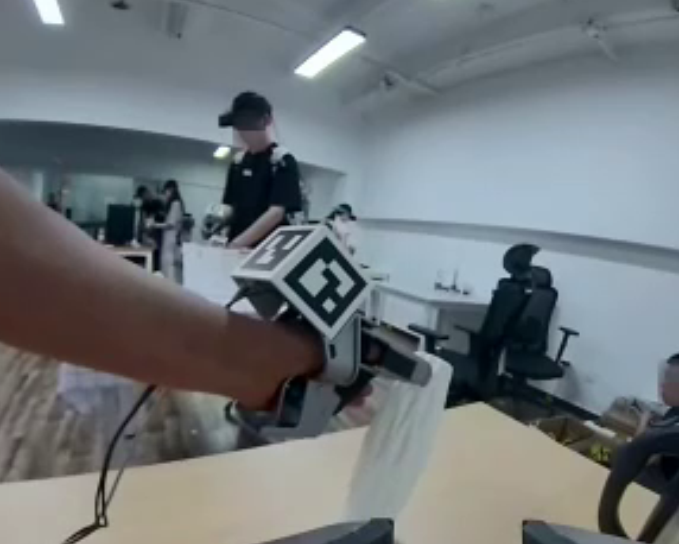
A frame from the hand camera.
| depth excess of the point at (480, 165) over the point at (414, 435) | 3.10 m |
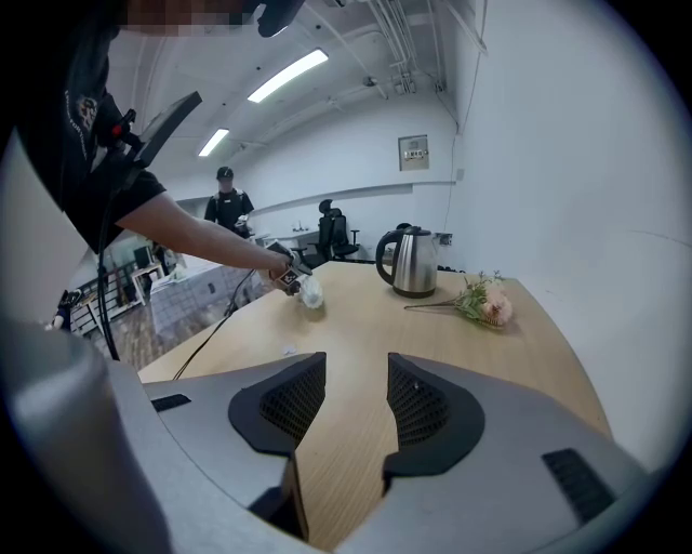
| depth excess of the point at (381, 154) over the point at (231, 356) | 1.96 m |
